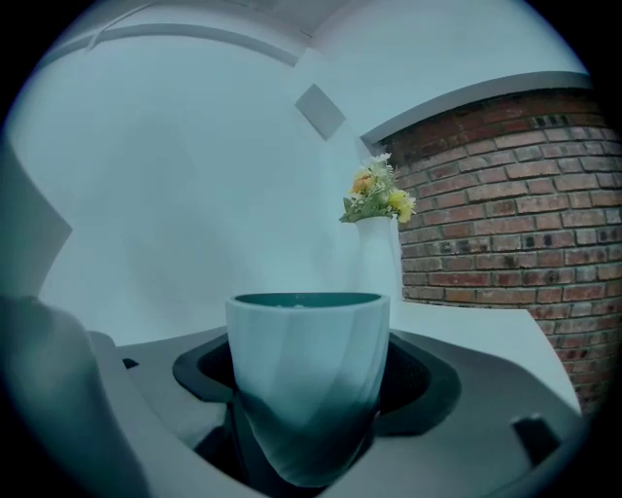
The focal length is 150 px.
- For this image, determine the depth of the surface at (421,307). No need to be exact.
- about 33cm
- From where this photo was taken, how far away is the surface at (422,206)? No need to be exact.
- about 47cm
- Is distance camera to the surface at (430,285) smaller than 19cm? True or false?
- false
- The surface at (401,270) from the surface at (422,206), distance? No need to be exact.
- about 27cm
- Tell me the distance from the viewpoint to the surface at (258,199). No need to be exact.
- about 40cm
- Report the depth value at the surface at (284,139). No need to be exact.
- about 46cm
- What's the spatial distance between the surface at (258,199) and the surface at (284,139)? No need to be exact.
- about 28cm
